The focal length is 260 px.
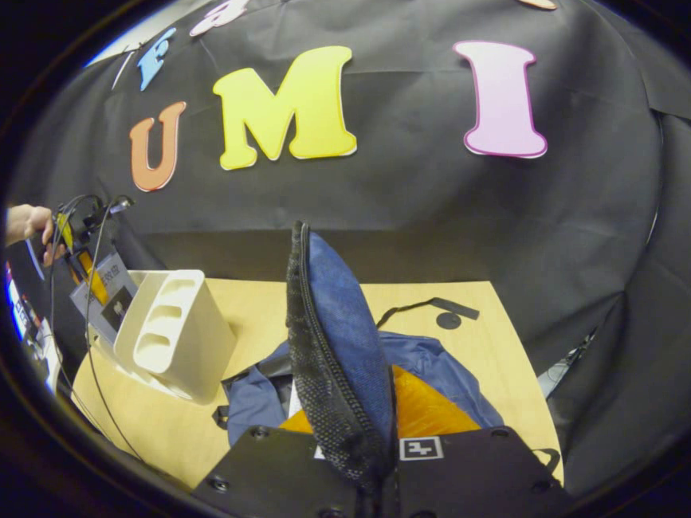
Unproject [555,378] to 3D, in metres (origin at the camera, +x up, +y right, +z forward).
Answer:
(-0.640, 0.988, 0.821)

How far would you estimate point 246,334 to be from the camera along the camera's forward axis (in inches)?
21.80

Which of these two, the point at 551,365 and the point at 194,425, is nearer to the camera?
the point at 194,425

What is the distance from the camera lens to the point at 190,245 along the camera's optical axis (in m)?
0.69

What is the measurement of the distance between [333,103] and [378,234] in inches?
13.79

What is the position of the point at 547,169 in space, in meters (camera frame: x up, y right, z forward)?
(0.239, 0.434, 0.422)

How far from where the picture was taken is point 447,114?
421mm

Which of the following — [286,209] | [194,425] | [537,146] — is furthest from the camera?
[286,209]

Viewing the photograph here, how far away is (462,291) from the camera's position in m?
0.62

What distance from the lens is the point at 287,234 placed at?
637 mm

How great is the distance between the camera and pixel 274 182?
0.58m

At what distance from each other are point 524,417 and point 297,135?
2.469 feet

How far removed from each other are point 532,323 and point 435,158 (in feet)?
2.07

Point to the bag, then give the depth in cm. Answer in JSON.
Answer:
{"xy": [338, 347], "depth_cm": 8.4}

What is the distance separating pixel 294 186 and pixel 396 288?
0.38 meters

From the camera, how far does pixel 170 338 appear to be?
0.33 m

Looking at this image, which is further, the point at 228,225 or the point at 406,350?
the point at 228,225

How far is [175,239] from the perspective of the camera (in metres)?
0.69
